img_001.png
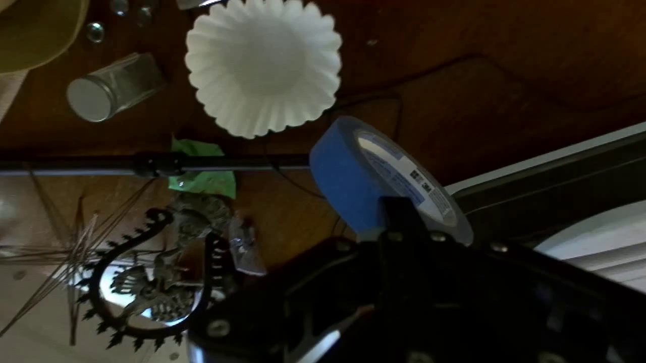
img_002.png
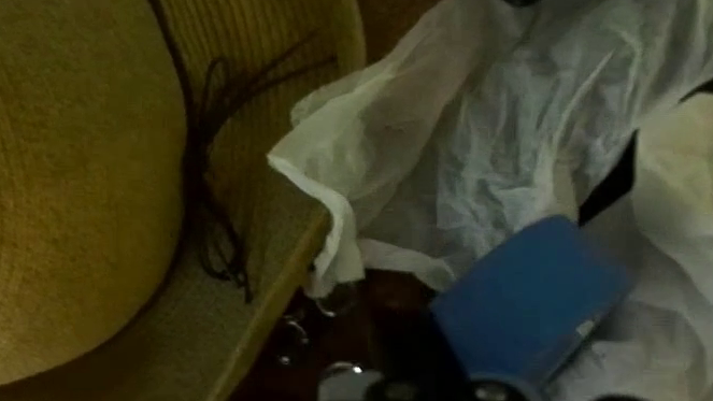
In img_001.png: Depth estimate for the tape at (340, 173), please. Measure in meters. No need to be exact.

0.18

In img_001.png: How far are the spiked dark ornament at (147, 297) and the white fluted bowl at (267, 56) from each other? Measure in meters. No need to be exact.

0.29

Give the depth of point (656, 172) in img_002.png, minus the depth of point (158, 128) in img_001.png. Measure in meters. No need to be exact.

-0.24

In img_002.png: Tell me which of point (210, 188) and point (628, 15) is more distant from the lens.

point (210, 188)

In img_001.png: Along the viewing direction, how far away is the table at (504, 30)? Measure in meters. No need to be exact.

0.39

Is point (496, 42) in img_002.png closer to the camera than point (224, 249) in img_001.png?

yes

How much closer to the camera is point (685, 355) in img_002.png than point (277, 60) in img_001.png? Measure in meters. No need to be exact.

0.19

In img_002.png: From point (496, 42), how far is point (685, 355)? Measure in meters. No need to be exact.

0.12

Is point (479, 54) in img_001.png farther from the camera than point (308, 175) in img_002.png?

yes

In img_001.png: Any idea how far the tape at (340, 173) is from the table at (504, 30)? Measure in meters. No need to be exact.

0.31

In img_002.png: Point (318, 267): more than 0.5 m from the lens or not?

no

